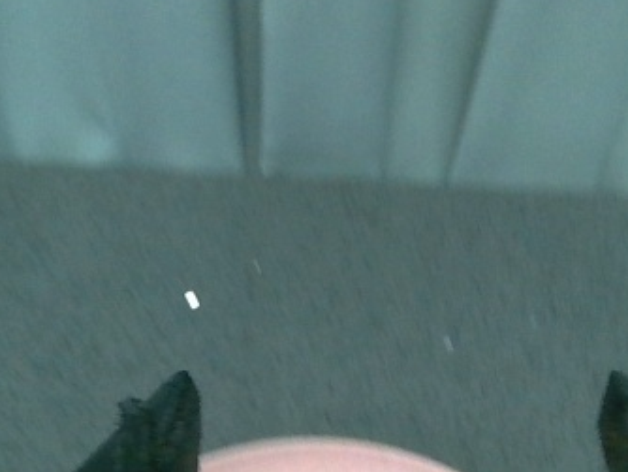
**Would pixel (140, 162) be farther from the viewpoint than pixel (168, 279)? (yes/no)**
yes

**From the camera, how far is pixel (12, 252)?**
It's about 44.2 centimeters away.

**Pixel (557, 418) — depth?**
Close to 36.5 centimeters.

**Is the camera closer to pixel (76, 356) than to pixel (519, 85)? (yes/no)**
yes

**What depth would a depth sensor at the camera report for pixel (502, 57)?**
It's roughly 43.2 centimeters from the lens.

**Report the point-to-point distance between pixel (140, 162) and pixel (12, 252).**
It comes to 11.0 centimeters.

